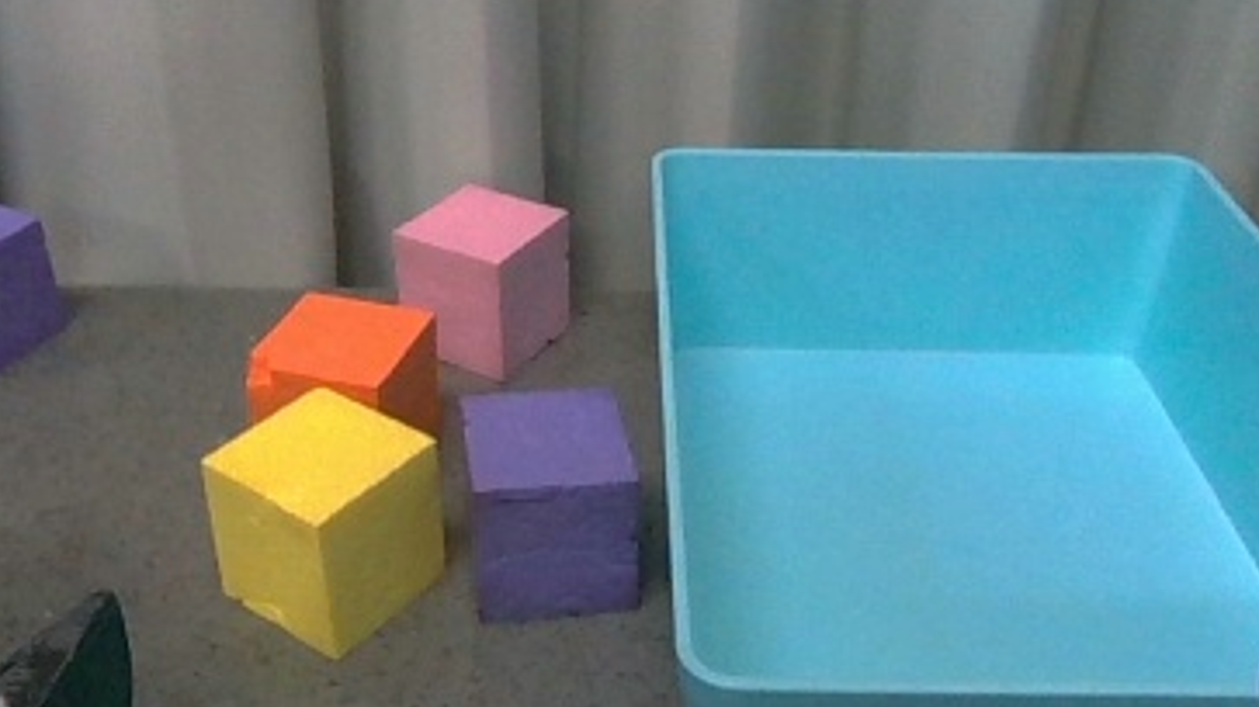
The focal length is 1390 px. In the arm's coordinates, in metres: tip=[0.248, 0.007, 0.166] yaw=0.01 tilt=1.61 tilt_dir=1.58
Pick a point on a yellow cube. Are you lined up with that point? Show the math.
Yellow cube: at (320, 493)
Going straight down, the gripper lands: below the image
Gap right in the image: about -0.093 m
Gap up in the image: about 0.309 m
Image right, in the arm's axes = (cos(yaw), sin(yaw)) = (cos(0.01), sin(0.01)) = (1.000, 0.010)
Image up, in the arm's axes = (-sin(yaw), cos(yaw)) = (-0.010, 1.000)
Move = gap right * image right + gap up * image up = -0.093 * (1.000, 0.010) + 0.309 * (-0.010, 1.000) = (-0.096, 0.308) m
New position = tip + move = (0.248, 0.007) + (-0.096, 0.308) = (0.152, 0.315) m
Distance to move = sqrt((-0.096)^2 + 0.308^2) = 0.323 m
Lined up (within 0.02 m)? 0.323 >= 0.02, so no
